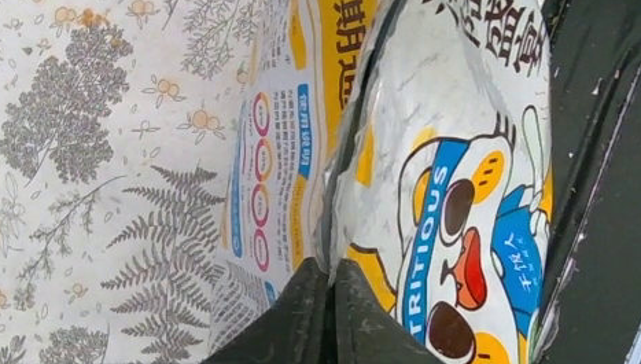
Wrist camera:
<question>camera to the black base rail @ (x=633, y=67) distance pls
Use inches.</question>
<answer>about 15.2 in</answer>
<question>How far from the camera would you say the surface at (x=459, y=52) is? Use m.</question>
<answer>about 0.200 m</answer>
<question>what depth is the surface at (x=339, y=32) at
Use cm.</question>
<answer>about 18.6 cm</answer>
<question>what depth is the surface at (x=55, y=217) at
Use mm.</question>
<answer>about 443 mm</answer>
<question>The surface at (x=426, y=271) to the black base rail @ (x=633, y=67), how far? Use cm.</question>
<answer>about 27.0 cm</answer>
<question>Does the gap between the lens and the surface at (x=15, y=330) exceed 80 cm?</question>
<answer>nope</answer>
